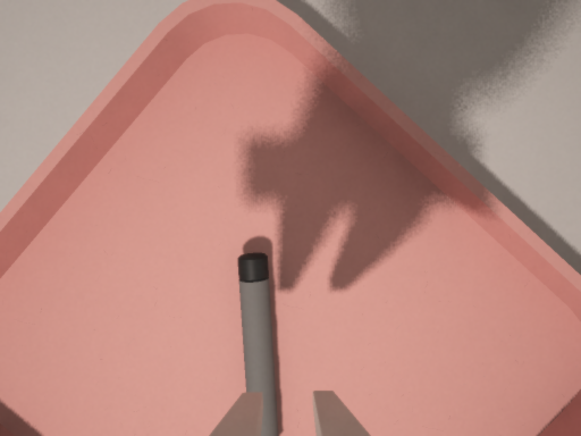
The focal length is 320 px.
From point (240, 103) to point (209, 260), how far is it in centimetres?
7.0

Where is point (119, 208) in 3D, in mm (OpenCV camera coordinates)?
(-76, -4, 141)

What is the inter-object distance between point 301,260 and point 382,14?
114 mm

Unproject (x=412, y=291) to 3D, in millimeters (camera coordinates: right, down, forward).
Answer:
(55, 33, 143)

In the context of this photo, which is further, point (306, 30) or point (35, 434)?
point (35, 434)

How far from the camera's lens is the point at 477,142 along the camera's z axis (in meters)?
0.14

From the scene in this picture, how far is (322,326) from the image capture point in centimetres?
14.4

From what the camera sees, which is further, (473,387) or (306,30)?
(473,387)

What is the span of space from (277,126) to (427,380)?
5.25 inches

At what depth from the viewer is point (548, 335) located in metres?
0.14

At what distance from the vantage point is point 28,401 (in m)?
0.15

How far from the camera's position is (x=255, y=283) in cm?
13.0

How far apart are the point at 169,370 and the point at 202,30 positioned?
0.15m

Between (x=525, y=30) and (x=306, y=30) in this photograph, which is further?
(x=525, y=30)

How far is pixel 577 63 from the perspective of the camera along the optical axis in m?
0.14

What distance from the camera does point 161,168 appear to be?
0.458 feet

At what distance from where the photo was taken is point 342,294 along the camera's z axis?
14.3cm
